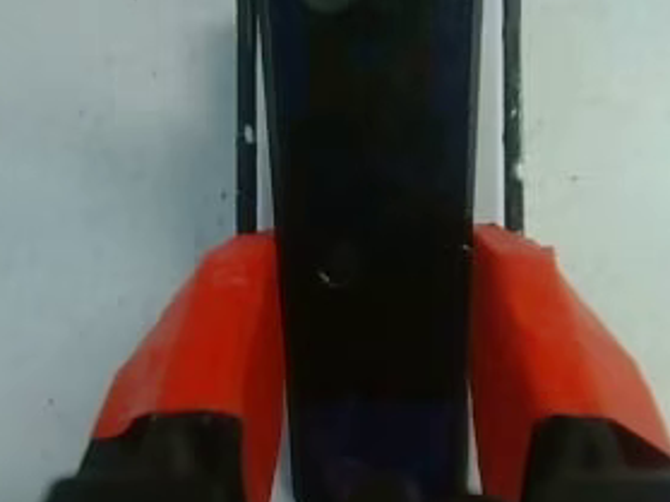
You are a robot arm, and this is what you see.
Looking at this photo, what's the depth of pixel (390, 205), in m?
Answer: ~0.111 metres
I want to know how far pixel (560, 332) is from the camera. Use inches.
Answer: ~3.3 inches
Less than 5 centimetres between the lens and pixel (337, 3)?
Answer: No
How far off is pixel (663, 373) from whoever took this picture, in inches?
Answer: ~5.2 inches
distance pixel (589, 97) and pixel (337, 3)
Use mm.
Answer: ~60 millimetres
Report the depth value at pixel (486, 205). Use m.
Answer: ~0.122 metres
